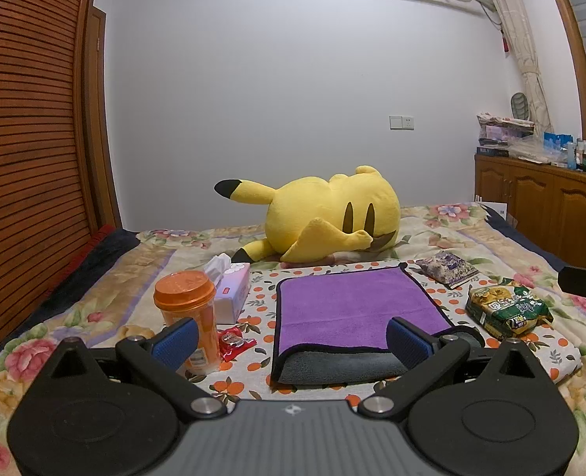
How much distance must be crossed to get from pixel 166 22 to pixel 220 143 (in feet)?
3.405

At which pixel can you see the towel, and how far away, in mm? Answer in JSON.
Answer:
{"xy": [354, 314], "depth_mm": 495}

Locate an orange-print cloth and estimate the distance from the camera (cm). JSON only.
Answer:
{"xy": [260, 326], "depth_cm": 48.8}

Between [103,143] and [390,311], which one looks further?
[103,143]

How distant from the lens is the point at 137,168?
1777mm

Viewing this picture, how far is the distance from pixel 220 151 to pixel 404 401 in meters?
1.876

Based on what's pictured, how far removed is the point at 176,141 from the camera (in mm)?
1736

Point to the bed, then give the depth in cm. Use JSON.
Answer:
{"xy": [107, 294], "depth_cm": 59.7}

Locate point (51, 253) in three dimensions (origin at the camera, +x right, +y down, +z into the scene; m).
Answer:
(-0.687, 0.033, 0.615)

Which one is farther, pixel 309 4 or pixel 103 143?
pixel 103 143

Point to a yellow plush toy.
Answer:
(331, 215)

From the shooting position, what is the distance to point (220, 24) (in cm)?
150.1

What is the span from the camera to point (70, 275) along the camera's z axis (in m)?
0.628

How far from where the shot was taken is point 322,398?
0.322 m

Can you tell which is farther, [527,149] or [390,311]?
[527,149]

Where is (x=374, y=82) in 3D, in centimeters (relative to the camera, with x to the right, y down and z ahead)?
(52.4, -102.2, 165.8)

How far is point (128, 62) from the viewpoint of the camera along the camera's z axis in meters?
1.535

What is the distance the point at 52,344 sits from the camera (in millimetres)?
377

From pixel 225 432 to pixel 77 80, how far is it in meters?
1.134

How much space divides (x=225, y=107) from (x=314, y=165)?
0.684m

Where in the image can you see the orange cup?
(187, 314)

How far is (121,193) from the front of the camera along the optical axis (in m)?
1.824
